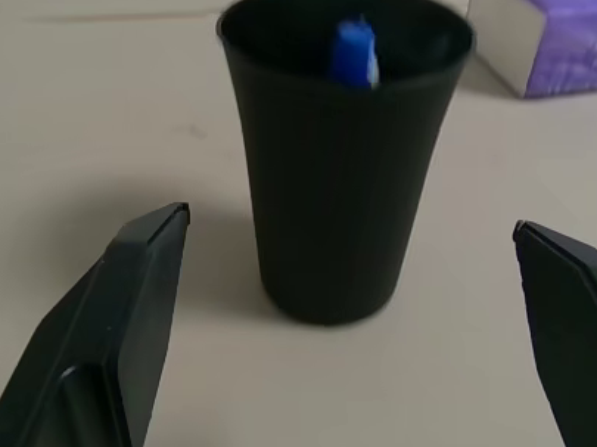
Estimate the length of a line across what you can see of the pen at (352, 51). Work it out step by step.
True span ≈ 1.6 cm
Endpoints: (332, 51), (375, 51)
Span in the image = 375 - 332 = 43 px
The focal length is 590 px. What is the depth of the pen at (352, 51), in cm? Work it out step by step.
Depth = focal length · true span / span in the image = 590 · 1.6 / 43 = 22.0 cm
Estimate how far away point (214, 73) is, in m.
0.431
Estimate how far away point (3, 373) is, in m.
0.238
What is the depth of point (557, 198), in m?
0.321
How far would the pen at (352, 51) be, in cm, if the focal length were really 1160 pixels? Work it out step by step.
Depth = focal length · true span / span in the image = 1160 · 1.6 / 43 = 43.2 cm
